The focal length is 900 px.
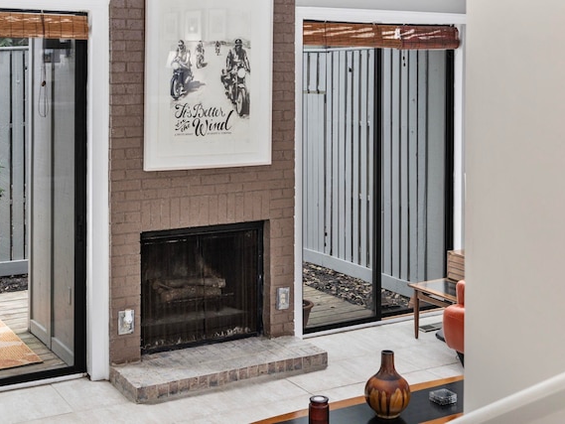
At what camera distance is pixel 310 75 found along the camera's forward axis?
6.62 metres

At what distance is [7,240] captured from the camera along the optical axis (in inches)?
225

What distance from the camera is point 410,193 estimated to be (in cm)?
727

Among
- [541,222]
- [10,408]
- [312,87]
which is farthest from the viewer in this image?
[312,87]

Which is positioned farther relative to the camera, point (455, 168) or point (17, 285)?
point (455, 168)

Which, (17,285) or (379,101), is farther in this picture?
(379,101)

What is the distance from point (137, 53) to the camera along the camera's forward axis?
5.62m

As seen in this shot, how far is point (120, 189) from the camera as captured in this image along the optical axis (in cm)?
566

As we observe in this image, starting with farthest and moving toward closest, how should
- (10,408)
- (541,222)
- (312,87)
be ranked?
(312,87), (10,408), (541,222)

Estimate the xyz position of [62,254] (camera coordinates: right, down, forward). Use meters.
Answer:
(-1.43, 0.28, 5.84)

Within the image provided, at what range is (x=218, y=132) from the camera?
19.4ft

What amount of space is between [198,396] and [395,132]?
9.14ft

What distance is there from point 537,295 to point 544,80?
65 centimetres

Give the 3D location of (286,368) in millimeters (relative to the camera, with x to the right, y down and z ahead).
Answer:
(26, 1027, 5895)

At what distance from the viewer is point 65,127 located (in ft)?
18.8

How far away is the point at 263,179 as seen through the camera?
6184 mm

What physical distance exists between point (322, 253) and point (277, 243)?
690mm

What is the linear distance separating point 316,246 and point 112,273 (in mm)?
1751

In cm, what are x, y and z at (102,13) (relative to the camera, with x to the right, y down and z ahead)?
(-110, -122, 552)

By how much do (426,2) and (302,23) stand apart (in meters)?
1.16

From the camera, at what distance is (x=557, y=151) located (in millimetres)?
2632

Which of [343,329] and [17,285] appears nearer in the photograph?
[17,285]

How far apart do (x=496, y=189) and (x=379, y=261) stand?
14.0 feet
